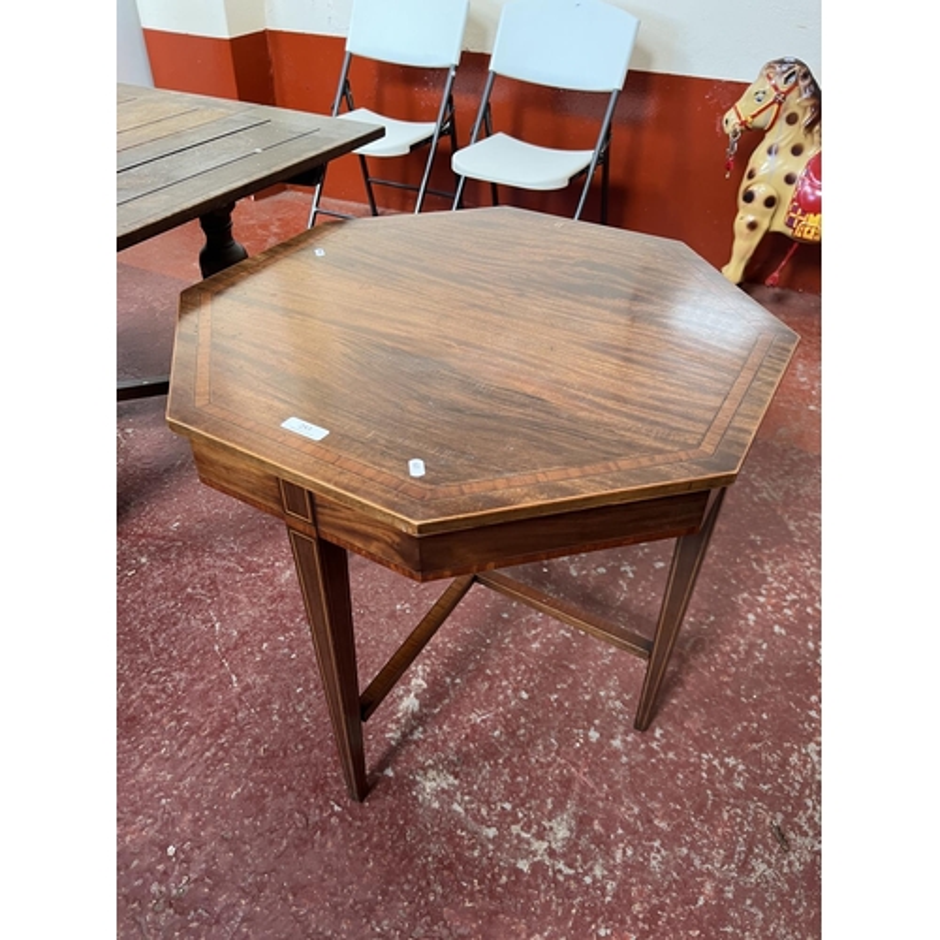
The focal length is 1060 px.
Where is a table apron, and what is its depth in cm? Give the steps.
Location: (452, 542)
Endpoints: (200, 478), (696, 531)
Apparent span = sqrt((696 - 200)**2 + (531 - 478)**2) = 499 px
True span ~ 58.9 cm
Distance from the camera = focal length * true span / apparent span = 1060 * 58.9 / 499 = 125.1 cm
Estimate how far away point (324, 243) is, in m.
1.71
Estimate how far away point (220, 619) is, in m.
1.97
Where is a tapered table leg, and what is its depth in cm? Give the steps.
Location: (333, 647)
Endpoints: (314, 538), (360, 799)
Apparent span = sqrt((360 - 314)**2 + (799 - 538)**2) = 265 px
True span ~ 35.4 cm
Distance from the camera = focal length * true span / apparent span = 1060 * 35.4 / 265 = 141.6 cm
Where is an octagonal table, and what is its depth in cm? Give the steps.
Location: (472, 410)
Endpoints: (168, 422), (771, 393)
Apparent span = sqrt((771 - 168)**2 + (422 - 393)**2) = 604 px
True span ~ 77.5 cm
Distance from the camera = focal length * true span / apparent span = 1060 * 77.5 / 604 = 136.0 cm
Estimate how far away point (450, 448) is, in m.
1.25
